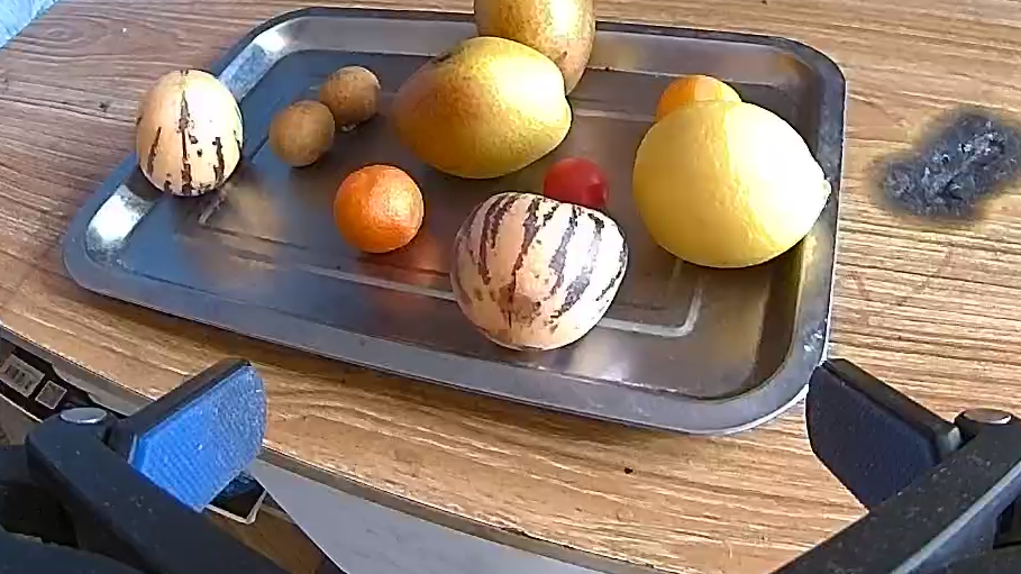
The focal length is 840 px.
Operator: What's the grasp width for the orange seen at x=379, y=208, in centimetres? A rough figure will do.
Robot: About 3 cm across.
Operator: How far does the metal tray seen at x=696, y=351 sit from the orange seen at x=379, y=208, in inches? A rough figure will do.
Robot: Approximately 5 in.
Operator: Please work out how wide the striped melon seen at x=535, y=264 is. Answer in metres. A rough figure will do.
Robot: Around 0.05 m across.
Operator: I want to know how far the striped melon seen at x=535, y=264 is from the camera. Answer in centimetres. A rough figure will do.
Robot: I'd say 24 cm.
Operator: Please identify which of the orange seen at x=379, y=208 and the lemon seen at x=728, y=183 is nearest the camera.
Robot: The closer one is the lemon.
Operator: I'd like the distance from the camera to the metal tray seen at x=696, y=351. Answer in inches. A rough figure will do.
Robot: 10 in from the camera.
